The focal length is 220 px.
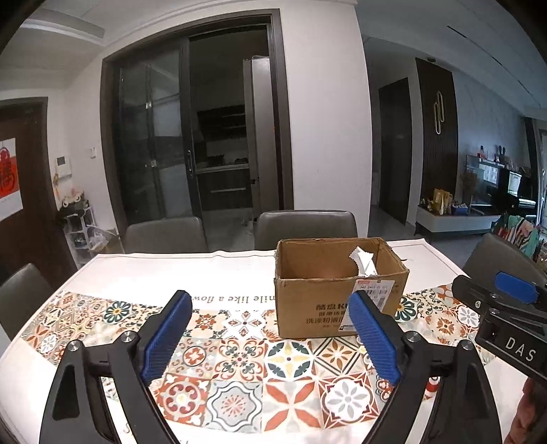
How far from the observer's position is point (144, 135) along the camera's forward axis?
144.1 cm

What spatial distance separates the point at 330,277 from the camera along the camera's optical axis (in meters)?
0.479

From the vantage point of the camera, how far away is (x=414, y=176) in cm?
234.3

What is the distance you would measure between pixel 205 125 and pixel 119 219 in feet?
7.539

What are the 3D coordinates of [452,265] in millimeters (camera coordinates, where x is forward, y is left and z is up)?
(527, -597, -134)

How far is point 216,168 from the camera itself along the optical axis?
327.7 cm

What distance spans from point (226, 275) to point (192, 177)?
116.7 centimetres

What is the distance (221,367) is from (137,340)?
0.332m

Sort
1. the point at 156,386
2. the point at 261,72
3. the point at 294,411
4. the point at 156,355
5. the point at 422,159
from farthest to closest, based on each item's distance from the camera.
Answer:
the point at 422,159, the point at 261,72, the point at 156,386, the point at 294,411, the point at 156,355

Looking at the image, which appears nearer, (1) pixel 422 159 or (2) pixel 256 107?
(2) pixel 256 107

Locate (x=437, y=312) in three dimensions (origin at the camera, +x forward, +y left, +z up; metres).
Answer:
(0.373, -0.392, -0.209)

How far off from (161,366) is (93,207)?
86.55 inches

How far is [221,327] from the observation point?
0.414 m

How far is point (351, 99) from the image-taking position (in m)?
1.256

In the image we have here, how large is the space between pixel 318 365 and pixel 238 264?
16.37 inches

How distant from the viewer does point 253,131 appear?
1.578 metres

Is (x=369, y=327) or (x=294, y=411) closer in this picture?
(x=369, y=327)

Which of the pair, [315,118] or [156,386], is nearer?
[156,386]

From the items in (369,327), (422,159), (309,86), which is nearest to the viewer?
(369,327)

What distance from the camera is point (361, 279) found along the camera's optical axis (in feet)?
1.032

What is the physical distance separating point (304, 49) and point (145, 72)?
49.78 inches

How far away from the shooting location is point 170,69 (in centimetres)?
125.5

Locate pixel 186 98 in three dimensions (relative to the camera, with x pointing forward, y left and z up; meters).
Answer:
(1.335, 0.645, 0.935)
